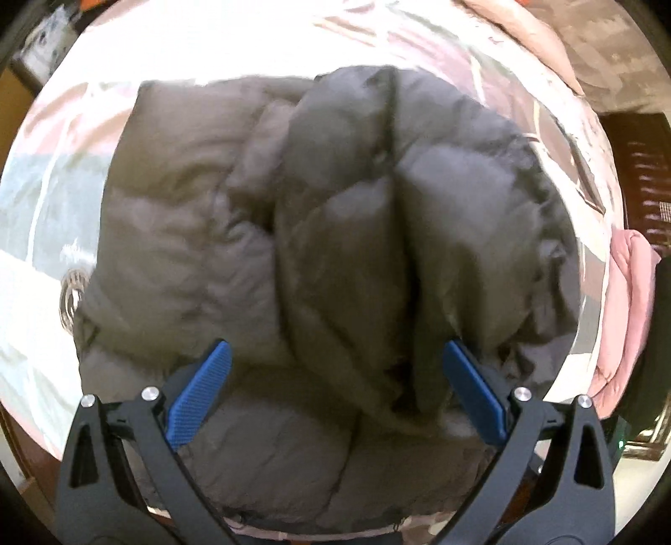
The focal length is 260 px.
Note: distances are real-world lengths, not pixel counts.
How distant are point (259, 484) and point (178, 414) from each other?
182 mm

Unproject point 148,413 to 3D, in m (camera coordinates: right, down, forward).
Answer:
(-0.056, 0.043, 0.053)

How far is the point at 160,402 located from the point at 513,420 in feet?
0.37

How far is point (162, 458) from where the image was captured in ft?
0.13

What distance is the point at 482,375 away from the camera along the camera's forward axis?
0.257ft

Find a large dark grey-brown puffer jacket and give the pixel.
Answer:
(319, 218)

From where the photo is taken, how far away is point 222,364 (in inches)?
3.93

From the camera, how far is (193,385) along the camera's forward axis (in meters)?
0.07

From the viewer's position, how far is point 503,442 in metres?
0.05

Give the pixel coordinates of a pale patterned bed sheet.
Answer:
[55,201]

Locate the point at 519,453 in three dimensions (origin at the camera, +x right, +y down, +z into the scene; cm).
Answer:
(4.8, 4.8, 4.1)

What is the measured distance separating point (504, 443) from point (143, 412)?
10.6 cm

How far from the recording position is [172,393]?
6.7 cm

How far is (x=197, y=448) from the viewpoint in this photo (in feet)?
0.52

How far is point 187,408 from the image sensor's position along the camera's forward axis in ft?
0.22

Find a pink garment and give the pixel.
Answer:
[629,319]
